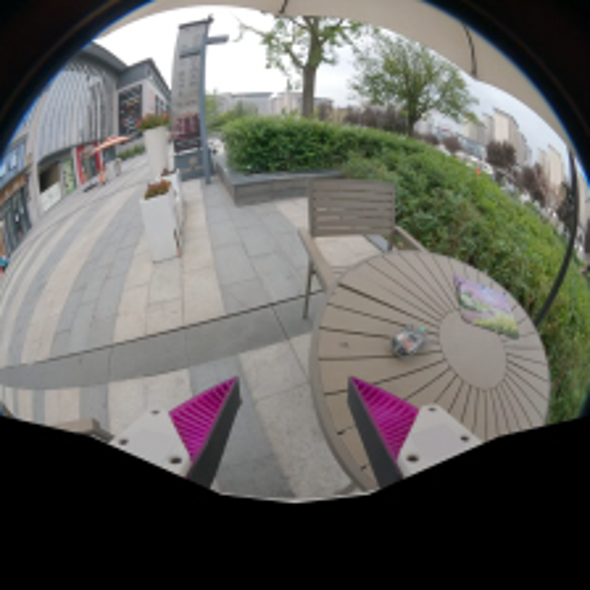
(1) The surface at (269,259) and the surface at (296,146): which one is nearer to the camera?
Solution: The surface at (269,259)
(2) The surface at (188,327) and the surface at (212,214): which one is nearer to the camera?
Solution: The surface at (188,327)
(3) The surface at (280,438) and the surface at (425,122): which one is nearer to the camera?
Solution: The surface at (280,438)
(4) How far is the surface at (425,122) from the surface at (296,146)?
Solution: 4.81 metres
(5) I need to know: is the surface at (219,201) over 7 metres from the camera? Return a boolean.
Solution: False
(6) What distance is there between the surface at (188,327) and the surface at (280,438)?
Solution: 0.96 metres
